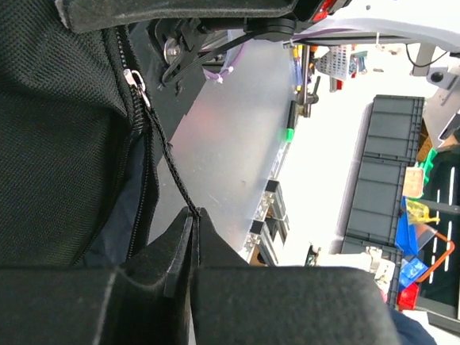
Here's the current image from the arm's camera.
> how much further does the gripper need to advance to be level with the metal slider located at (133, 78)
2.2 centimeters forward.
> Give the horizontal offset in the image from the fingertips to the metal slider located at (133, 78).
Probably 2.2 centimeters to the left.
